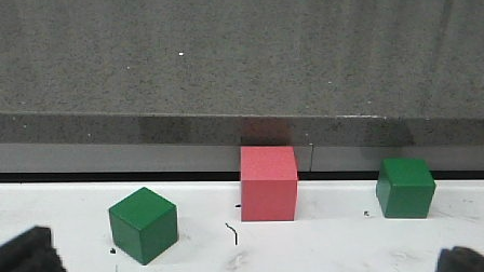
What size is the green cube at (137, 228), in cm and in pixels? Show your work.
Physical size ≈ 7.0 cm
Opposite edges: (117, 244), (171, 203)
Size in pixels = √((171 - 117)² + (244 - 203)²) = 68 px
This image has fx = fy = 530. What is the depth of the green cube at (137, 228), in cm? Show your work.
Distance from the camera = focal length · physical size / size in pixels = 530 · 7.0 / 68 = 54.6 cm
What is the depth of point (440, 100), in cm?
62.5
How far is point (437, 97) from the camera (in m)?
0.630
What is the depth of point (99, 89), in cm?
61.7
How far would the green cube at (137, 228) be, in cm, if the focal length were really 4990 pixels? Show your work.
Distance from the camera = focal length · physical size / size in pixels = 4990 · 7.0 / 68 = 513.7 cm
